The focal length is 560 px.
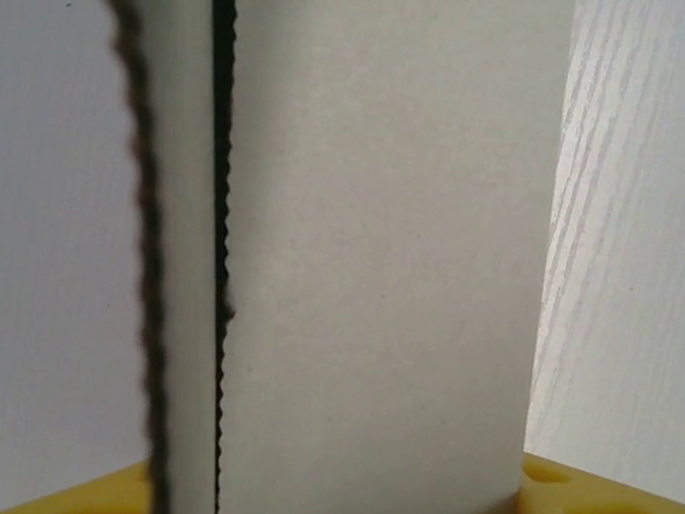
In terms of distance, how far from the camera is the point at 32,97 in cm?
15.6

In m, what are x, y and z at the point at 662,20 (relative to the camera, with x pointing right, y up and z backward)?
(0.100, 0.074, -0.173)

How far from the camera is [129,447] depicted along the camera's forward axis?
0.546 ft

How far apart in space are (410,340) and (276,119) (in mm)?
29

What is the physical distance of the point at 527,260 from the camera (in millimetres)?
67

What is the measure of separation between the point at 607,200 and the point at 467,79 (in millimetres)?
134

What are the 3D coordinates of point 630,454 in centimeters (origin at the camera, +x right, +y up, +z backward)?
(9.8, -6.7, -18.6)

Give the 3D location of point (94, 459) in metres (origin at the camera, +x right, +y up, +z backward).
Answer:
(-0.074, -0.060, -0.166)

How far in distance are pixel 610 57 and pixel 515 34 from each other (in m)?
0.132

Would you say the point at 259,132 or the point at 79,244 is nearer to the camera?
the point at 259,132

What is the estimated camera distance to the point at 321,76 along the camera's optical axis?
0.061 m

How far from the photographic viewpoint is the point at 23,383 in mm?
162

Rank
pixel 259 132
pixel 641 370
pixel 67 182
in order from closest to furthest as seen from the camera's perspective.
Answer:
pixel 259 132 < pixel 67 182 < pixel 641 370

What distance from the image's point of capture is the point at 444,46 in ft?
0.203

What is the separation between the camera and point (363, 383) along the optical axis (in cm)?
6.5

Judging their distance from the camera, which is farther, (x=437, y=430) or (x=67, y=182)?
(x=67, y=182)

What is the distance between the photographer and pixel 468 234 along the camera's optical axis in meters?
0.065

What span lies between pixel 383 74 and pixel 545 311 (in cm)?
13.5

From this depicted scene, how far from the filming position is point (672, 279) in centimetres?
18.2

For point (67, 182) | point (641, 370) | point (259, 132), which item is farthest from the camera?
point (641, 370)

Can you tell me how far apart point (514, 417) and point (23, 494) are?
6.24 inches

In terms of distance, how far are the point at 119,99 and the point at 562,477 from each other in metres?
0.145

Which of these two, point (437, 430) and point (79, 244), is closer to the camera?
point (437, 430)
